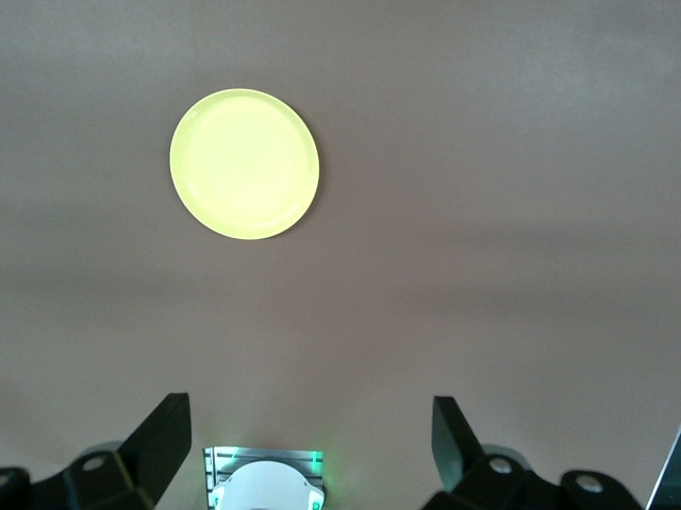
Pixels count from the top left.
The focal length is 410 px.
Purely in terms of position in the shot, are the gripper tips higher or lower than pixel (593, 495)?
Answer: higher
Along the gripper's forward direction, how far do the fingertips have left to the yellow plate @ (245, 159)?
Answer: about 14.9 in
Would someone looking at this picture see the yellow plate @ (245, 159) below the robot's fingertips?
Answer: no
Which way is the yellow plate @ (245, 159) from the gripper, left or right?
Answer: left
